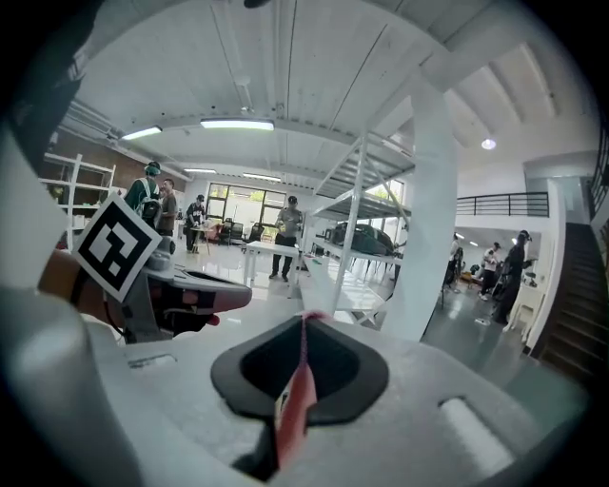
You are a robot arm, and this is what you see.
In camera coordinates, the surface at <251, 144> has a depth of 2.82 metres.
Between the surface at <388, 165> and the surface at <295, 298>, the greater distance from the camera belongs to the surface at <295, 298>.
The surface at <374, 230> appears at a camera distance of 1.06 metres.
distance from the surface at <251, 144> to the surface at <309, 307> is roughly 3.56 metres
